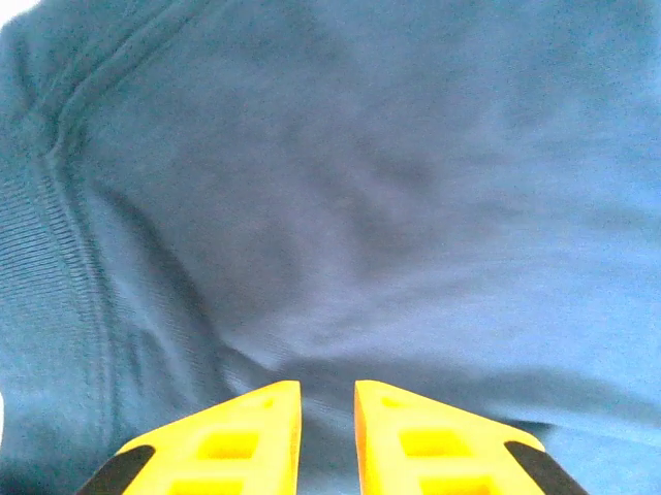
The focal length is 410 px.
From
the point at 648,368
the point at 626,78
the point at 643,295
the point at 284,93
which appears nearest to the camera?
the point at 284,93

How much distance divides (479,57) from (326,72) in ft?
0.12

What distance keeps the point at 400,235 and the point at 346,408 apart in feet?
0.21

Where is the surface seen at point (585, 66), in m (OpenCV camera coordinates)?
(0.068, -0.048, 0.105)

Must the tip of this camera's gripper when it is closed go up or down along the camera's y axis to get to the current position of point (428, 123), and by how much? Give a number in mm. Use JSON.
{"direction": "up", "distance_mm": 65}

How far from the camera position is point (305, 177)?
0.310 ft

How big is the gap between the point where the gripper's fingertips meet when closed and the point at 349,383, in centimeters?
4.1

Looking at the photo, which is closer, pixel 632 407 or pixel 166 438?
pixel 166 438

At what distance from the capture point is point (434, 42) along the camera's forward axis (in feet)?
0.29

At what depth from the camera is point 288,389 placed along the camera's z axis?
0.08 m

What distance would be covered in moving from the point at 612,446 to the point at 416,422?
184mm

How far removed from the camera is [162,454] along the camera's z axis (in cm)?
6.0

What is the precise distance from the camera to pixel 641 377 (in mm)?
183

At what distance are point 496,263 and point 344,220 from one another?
0.177 feet

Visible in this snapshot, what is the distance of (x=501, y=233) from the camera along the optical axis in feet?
0.40

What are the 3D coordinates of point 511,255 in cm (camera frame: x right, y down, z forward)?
(5.8, 0.2, 12.6)

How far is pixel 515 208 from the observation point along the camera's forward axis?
11.9cm

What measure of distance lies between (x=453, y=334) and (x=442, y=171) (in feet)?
0.19

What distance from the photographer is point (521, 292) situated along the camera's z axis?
13.5 centimetres

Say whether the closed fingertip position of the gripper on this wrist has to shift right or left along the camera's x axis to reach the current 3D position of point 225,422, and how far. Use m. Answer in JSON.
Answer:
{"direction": "left", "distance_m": 0.018}

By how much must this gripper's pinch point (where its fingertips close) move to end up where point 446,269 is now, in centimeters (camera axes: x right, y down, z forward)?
(3.5, -2.9, 2.7)

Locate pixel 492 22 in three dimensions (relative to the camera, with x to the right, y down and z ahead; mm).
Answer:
(38, -51, 90)

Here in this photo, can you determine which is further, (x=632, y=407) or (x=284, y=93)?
(x=632, y=407)

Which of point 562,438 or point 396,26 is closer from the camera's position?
point 396,26

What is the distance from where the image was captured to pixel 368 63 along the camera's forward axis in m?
0.09

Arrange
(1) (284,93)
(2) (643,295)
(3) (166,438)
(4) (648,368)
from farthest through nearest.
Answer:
(4) (648,368) → (2) (643,295) → (1) (284,93) → (3) (166,438)

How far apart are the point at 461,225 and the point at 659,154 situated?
0.230ft
